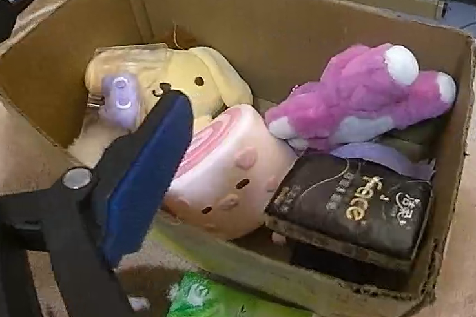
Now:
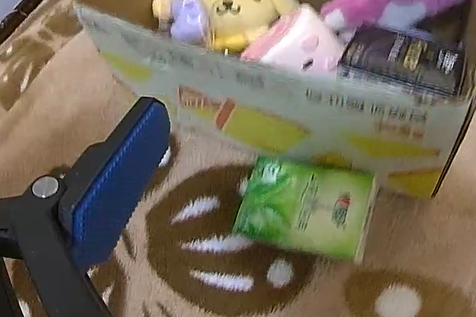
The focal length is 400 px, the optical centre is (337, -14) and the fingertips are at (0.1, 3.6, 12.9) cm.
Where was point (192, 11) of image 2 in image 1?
[123, 94]
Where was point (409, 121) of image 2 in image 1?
[346, 298]
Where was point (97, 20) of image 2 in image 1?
[8, 104]
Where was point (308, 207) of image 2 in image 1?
out of view
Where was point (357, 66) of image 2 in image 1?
[287, 217]
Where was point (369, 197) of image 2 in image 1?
out of view
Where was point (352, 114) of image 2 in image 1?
[278, 277]
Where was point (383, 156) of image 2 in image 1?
[322, 303]
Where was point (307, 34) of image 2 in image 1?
[243, 148]
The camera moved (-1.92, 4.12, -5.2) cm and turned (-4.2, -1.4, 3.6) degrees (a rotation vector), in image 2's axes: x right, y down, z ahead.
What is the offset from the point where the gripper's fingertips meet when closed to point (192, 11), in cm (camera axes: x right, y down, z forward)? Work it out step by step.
Match in image 1: (123, 94)
Lens distortion: too large to triangulate
Estimated depth ~ 27.9 cm
Right of the camera ~ -10.6 cm
Down from the camera ~ 1.8 cm
Offset = (right, down, depth) - fingertips = (-10.6, 1.8, 27.9) - (0.1, 3.6, 12.9) = (-10.7, -1.8, 15.0) cm
Between the fingers? no
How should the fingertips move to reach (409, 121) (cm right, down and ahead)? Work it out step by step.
Match in image 1: (346, 298)
Lens distortion: too large to triangulate
Estimated depth ~ 16.9 cm
Right of the camera ~ 3.2 cm
Down from the camera ~ 6.0 cm
Offset = (right, down, depth) - fingertips = (3.2, 6.0, 16.9) - (0.1, 3.6, 12.9) = (3.1, 2.4, 4.0) cm
Between the fingers? no
